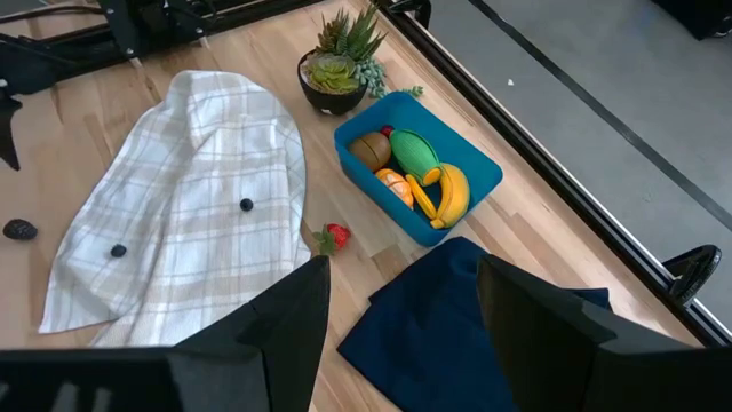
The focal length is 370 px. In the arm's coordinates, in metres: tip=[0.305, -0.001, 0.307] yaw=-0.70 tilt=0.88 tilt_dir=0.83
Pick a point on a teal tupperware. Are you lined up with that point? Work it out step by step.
Teal tupperware: at (466, 159)
Spot straight below the gripper: (371, 378)
Error right in the picture: about 0.121 m
Error up in the picture: about 0.255 m
Picture right, in the arm's axes = (cos(yaw), sin(yaw)) = (cos(-0.70), sin(-0.70)) = (0.765, -0.644)
Picture up, in the arm's axes = (-sin(yaw), cos(yaw)) = (0.644, 0.765)
Move = error right * picture right + error up * picture up = 0.121 * (0.765, -0.644) + 0.255 * (0.644, 0.765) = (0.257, 0.117) m
Goal = tip + move = (0.305, -0.001) + (0.257, 0.117) = (0.562, 0.116) m
Length of the move = sqrt(0.257^2 + 0.117^2) = 0.282 m
Lined up (within 0.02 m)? 0.282 >= 0.02, so no
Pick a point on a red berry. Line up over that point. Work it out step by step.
Red berry: at (333, 238)
Spot straight below the gripper: (371, 378)
Error right in the picture: about -0.044 m
Error up in the picture: about 0.144 m
Picture right, in the arm's axes = (cos(yaw), sin(yaw)) = (cos(-0.70), sin(-0.70)) = (0.765, -0.644)
Picture up, in the arm's axes = (-sin(yaw), cos(yaw)) = (0.644, 0.765)
Move = error right * picture right + error up * picture up = -0.044 * (0.765, -0.644) + 0.144 * (0.644, 0.765) = (0.059, 0.138) m
Goal = tip + move = (0.305, -0.001) + (0.059, 0.138) = (0.364, 0.137) m
Length of the move = sqrt(0.059^2 + 0.138^2) = 0.150 m
Lined up before the move (within 0.02 m)? 0.150 >= 0.02, so no
